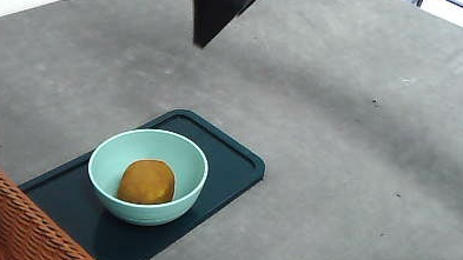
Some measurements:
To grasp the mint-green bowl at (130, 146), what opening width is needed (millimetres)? Just about 120 millimetres.
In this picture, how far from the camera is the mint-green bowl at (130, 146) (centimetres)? Close to 60 centimetres.
